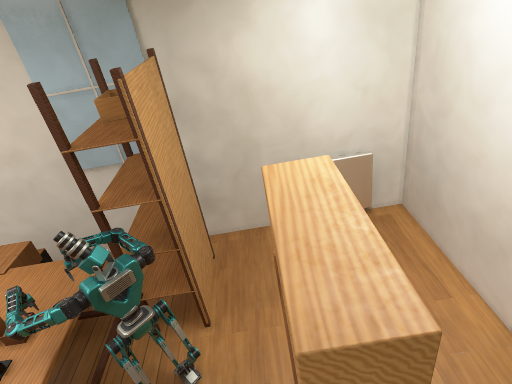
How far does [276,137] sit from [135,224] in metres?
1.57

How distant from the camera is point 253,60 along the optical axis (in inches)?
112.87

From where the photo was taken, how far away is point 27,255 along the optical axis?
2.76m

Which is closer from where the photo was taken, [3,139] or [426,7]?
[426,7]

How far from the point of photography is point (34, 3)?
2.52m

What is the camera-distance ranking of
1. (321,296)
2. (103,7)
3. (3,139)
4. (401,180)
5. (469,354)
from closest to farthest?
(321,296) → (469,354) → (103,7) → (3,139) → (401,180)

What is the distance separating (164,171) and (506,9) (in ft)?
7.53

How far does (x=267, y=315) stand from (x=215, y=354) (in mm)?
519

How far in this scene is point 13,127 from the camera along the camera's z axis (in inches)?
119.06

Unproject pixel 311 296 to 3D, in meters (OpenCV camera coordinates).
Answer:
(0.106, 0.199, 0.613)

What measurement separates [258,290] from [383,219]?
5.337 feet

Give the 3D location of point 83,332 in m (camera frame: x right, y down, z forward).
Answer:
(-1.545, 1.258, 2.886)

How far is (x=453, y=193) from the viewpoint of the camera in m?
2.71

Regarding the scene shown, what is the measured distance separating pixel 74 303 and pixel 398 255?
8.879 feet

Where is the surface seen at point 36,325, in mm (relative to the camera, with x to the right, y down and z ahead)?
(-1106, 673, 1624)

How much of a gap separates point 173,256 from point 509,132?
2.66 metres

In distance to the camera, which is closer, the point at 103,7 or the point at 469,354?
the point at 469,354

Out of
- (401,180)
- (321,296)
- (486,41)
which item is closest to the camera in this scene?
(321,296)

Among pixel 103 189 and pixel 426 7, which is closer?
pixel 426 7

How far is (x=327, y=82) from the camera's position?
3.01m

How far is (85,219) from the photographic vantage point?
358.9cm

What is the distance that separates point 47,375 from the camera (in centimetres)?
172.0

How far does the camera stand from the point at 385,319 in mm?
548
